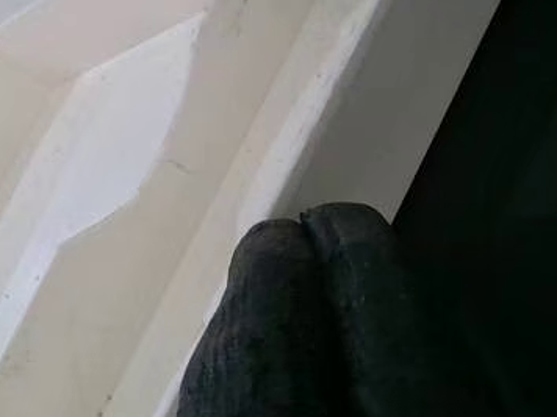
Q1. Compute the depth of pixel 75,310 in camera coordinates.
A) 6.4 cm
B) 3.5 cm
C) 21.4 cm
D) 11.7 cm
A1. D)

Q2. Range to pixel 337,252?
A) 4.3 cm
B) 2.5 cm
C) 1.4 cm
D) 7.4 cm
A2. D)

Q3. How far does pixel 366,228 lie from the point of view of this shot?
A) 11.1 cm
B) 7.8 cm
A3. B)

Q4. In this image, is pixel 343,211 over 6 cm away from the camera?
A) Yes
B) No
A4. A)

